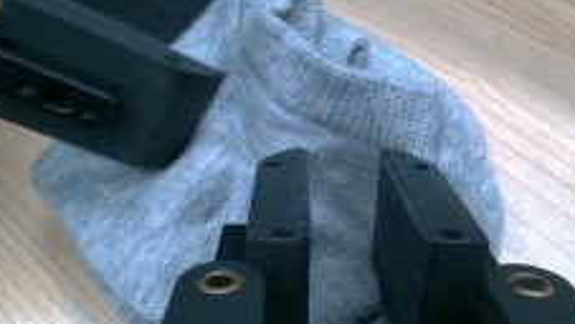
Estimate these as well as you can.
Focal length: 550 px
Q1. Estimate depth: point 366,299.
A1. About 92 millimetres.

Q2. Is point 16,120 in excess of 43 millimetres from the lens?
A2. Yep.

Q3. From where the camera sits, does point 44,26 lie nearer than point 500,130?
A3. Yep.

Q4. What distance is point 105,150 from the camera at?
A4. About 94 millimetres.

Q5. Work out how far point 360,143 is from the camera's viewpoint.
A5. About 96 millimetres.

